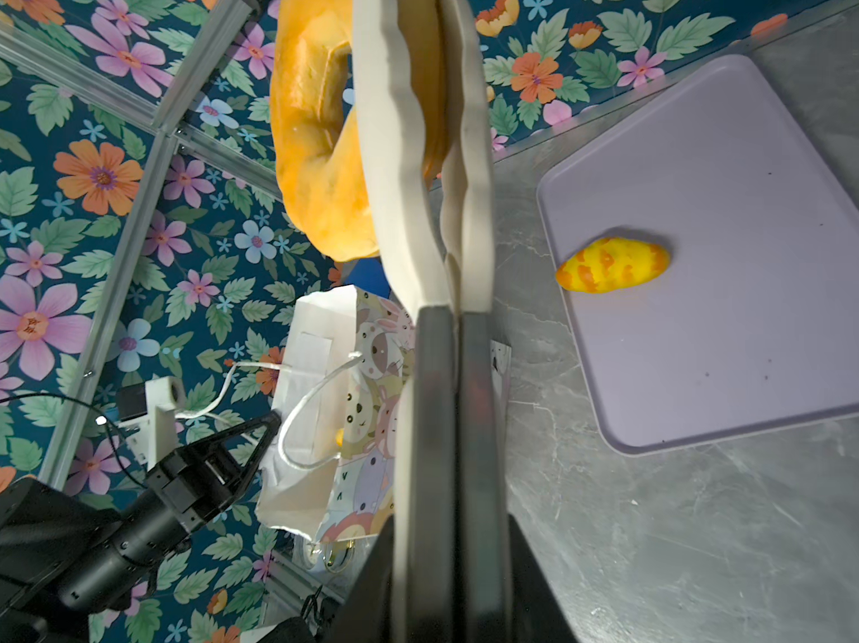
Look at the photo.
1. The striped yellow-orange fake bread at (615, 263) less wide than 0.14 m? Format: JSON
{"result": true}
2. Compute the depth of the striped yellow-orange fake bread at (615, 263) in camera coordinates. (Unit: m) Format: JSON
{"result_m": 0.430}
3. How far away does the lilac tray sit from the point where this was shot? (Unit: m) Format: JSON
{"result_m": 0.347}
